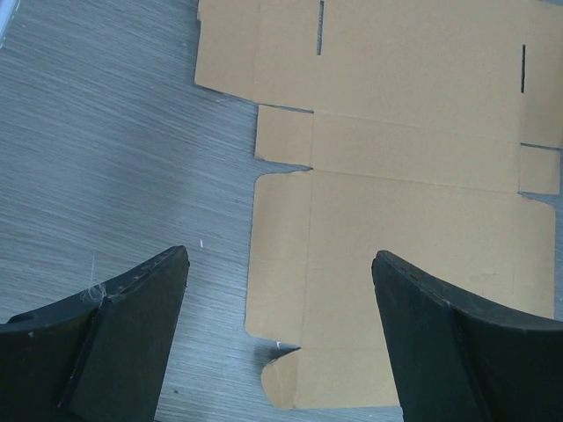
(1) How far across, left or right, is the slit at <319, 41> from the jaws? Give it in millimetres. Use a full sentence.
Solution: Centering the tool tip on the slit at <319, 41> calls for a sideways translation of 41 mm right.
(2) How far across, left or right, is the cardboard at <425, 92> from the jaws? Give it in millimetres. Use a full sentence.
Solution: Centering the tool tip on the cardboard at <425, 92> calls for a sideways translation of 161 mm right.
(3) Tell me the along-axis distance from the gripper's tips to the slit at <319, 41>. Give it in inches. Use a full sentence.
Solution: The forward offset of the slit at <319, 41> from the gripper's fingertips along the tool axis is 11 in.
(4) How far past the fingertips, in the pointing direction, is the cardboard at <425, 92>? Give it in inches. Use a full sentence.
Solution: The fingertips would draw level with the cardboard at <425, 92> after a forward move of 10 in.
